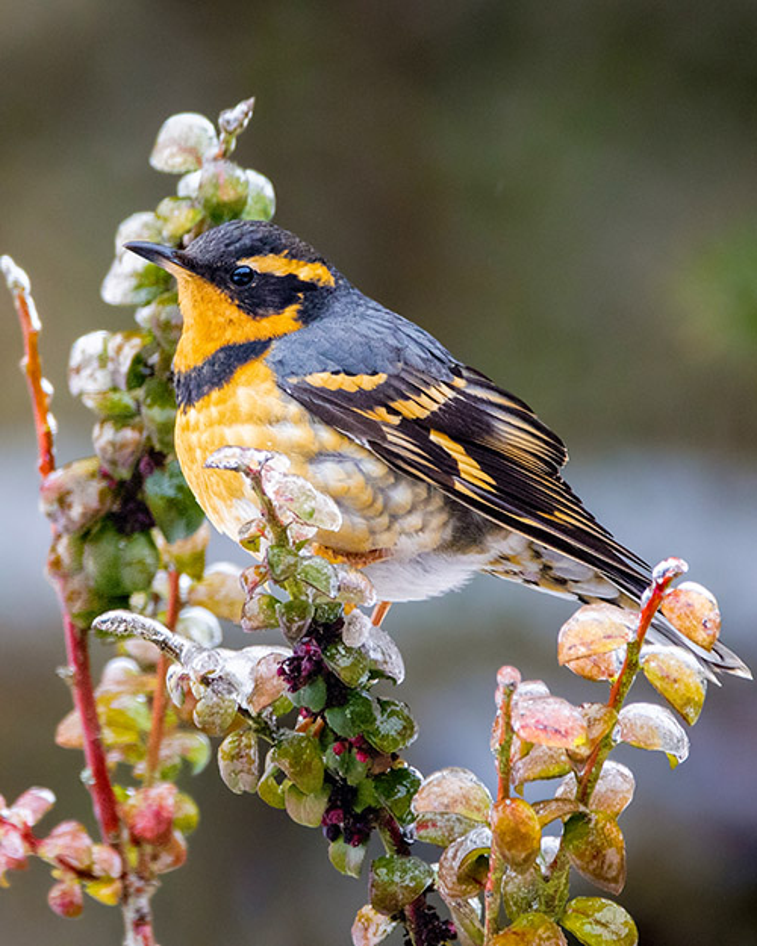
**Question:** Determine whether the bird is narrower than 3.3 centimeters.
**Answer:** no

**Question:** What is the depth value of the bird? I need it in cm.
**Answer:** about 48.0 centimeters

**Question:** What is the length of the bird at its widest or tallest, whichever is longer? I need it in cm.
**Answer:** about 21.5 centimeters

